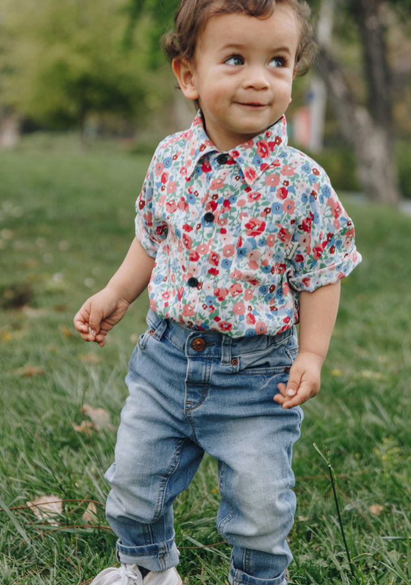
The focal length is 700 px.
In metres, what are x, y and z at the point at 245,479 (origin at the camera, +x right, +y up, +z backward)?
(0.09, -0.43, -1.62)

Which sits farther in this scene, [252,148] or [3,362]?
[3,362]

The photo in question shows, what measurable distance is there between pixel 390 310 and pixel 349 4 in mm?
8854

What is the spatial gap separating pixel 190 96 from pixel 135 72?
27584 mm

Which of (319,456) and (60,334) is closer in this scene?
(319,456)

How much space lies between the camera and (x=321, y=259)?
1.67 m

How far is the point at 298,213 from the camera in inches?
64.5

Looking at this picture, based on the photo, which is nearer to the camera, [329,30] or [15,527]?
[15,527]

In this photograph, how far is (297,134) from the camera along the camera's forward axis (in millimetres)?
31948

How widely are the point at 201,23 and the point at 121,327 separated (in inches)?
109

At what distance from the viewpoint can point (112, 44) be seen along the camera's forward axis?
88.7 ft

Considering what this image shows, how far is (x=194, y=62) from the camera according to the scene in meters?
1.68

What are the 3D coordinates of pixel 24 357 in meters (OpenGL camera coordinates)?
(-0.88, -0.31, -3.42)

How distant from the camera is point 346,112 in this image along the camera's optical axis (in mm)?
12097

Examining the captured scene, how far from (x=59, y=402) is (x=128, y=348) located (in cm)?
94

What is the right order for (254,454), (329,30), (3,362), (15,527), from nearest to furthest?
(254,454) < (15,527) < (3,362) < (329,30)

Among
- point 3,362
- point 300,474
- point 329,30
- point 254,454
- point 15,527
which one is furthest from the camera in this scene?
point 329,30

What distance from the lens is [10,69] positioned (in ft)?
122

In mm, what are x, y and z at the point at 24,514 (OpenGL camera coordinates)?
(-521, -641, -2041)

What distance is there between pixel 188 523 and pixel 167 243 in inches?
32.9

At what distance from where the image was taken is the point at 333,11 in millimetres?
14255

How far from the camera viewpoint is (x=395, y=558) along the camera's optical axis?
1934 mm

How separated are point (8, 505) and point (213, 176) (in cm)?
114
